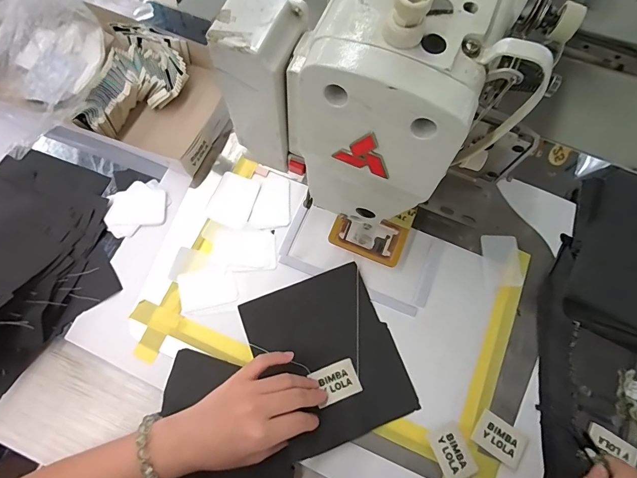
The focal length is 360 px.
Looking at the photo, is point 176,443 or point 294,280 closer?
point 176,443

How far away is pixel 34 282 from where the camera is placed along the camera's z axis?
37.2 cm

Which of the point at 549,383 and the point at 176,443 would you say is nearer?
the point at 176,443

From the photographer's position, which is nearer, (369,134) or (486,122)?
(369,134)

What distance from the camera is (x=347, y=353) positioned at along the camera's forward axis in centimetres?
38.2

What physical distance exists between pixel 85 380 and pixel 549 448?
0.487 m

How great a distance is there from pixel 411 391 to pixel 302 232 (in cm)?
20.8

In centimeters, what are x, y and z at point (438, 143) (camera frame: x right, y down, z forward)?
(6.5, -5.2, 20.2)

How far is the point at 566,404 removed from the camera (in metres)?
0.381

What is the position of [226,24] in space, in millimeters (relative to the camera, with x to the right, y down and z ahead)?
(-52, -119, 203)

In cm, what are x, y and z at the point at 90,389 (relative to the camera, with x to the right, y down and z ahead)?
(-24.7, 16.3, 38.1)

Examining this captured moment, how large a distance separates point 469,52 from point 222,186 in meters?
0.318

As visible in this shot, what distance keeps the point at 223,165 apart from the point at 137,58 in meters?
0.184

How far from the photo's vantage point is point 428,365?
0.386 m

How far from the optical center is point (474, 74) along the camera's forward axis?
190 mm

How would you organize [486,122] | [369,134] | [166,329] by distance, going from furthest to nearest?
[166,329], [486,122], [369,134]

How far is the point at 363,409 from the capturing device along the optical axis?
363 mm

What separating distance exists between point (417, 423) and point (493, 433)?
0.074m

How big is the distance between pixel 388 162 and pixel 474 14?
0.281 ft

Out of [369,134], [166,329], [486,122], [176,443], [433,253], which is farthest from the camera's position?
[433,253]

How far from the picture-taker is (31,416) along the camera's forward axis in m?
0.374

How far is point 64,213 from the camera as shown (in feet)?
1.357

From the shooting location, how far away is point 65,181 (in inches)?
16.87
